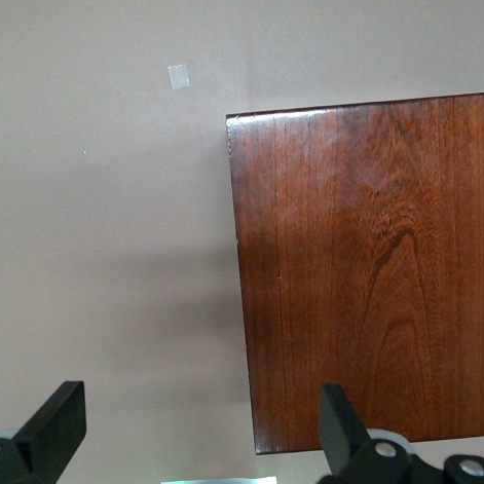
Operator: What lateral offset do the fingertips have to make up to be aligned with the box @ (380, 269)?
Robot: right by 0.153 metres
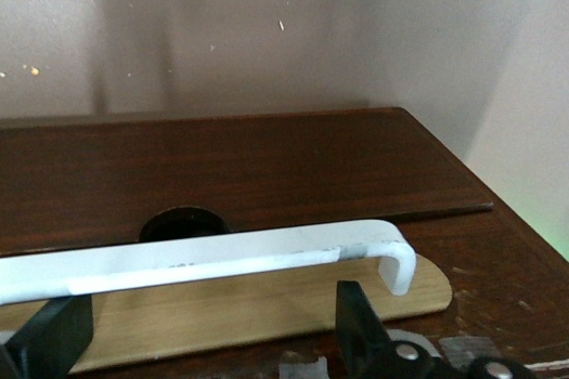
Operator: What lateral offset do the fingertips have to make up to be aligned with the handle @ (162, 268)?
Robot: left by 0.014 metres
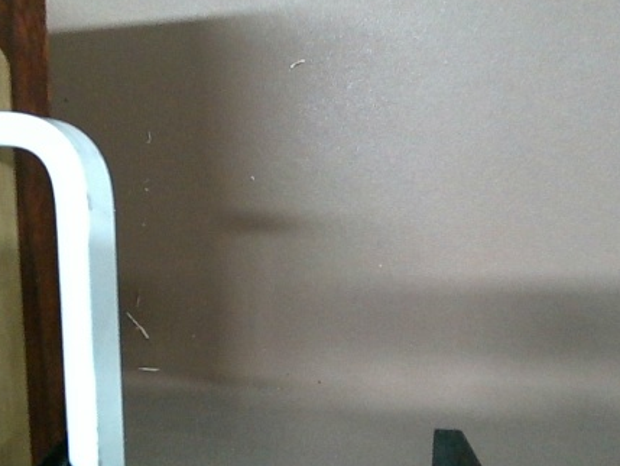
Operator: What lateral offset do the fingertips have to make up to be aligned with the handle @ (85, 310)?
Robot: left by 0.035 metres
